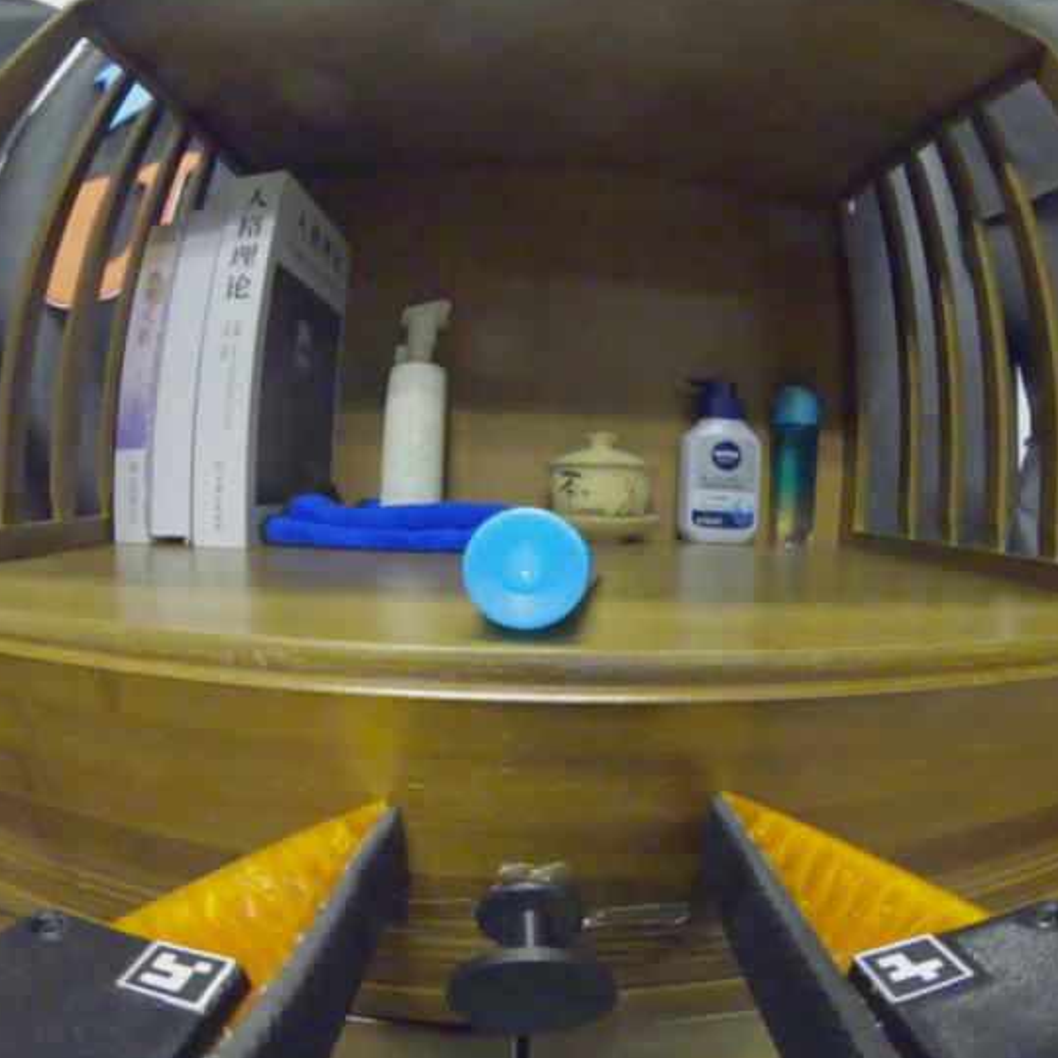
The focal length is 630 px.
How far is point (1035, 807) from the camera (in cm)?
14.6
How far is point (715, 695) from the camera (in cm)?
13.7
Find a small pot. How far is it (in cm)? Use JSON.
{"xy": [599, 479], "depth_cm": 40.6}
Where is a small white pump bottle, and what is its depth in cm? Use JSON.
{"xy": [417, 385], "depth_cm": 42.4}
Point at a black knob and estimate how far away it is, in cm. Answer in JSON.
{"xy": [529, 990], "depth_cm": 9.9}
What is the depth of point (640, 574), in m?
0.28
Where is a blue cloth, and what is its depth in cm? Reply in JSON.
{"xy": [320, 523], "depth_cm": 34.2}
